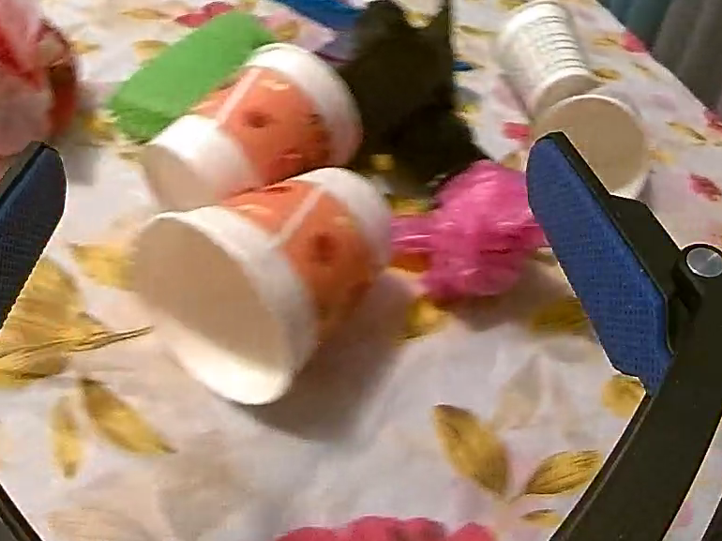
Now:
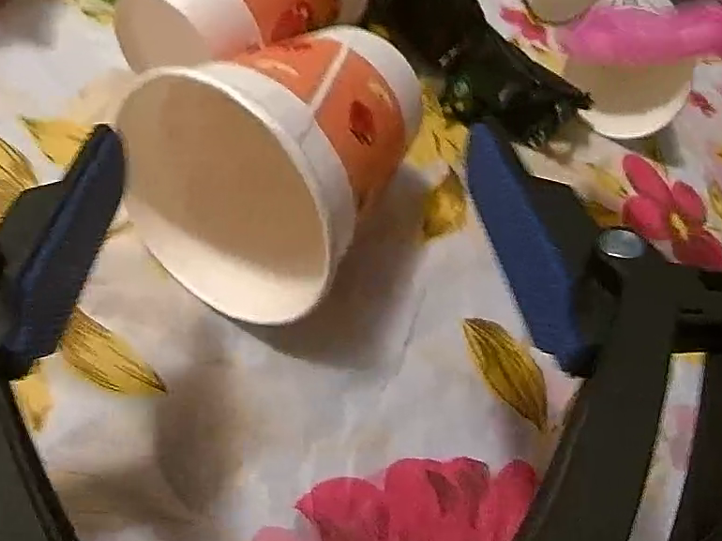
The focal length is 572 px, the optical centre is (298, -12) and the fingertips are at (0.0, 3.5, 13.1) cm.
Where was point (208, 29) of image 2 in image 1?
[213, 175]
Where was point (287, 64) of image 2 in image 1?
[263, 205]
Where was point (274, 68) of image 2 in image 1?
[250, 210]
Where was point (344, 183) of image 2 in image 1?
[304, 298]
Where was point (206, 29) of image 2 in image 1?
[212, 175]
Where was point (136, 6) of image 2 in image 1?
[158, 155]
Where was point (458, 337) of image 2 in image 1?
[426, 420]
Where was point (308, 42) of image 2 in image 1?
[289, 185]
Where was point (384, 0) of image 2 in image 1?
[378, 135]
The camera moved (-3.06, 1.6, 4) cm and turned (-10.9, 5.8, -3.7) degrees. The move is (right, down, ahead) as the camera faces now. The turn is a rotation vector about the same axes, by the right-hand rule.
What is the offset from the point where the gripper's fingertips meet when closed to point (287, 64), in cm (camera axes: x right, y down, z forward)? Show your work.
Match in image 1: (263, 205)
Lens distortion: small
Corrected for the turn = (263, 205) rotated by (10.9, -5.8, 3.7) degrees = (197, 85)
Parallax in x = 197 - 287 = -90 px
Pixels from centre = 197 - 298 = -101 px
Depth = (focal length * move right - pixels from centre * move ahead) / parallax = (572 * (-3.06) - (-101) * 4) / (-90) = (-1750.32 - (-404)) / (-90) = -1346.32 / (-90) = 15.0 cm
Right of the camera = (x - centre x) * depth / focal length = (287 - 298) * 15.0 / 572 = -0.3 cm
Down from the camera = (y - centre y) * depth / focal length = (64 - (-12)) * 15.0 / 572 = 2.0 cm
Offset = (right, down, depth) - fingertips = (-0.3, 2.0, 15.0) - (0.0, 3.5, 13.1) = (-0.3, -1.5, 1.9) cm
If I closed now, would that point be between the fingertips? no
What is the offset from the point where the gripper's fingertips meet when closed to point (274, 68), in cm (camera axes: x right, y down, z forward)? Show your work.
Match in image 1: (250, 210)
Lens distortion: small
Corrected for the turn = (250, 210) rotated by (10.9, -5.8, 3.7) degrees = (185, 89)
Parallax in x = 185 - 274 = -89 px
Pixels from centre = 185 - 298 = -113 px
Depth = (focal length * move right - pixels from centre * move ahead) / parallax = (572 * (-3.06) - (-113) * 4) / (-89) = (-1750.32 - (-452)) / (-89) = -1298.32 / (-89) = 14.6 cm
Right of the camera = (x - centre x) * depth / focal length = (274 - 298) * 14.6 / 572 = -0.6 cm
Down from the camera = (y - centre y) * depth / focal length = (68 - (-12)) * 14.6 / 572 = 2.0 cm
Offset = (right, down, depth) - fingertips = (-0.6, 2.0, 14.6) - (0.0, 3.5, 13.1) = (-0.6, -1.5, 1.5) cm
If I closed now, would that point be between the fingertips? no
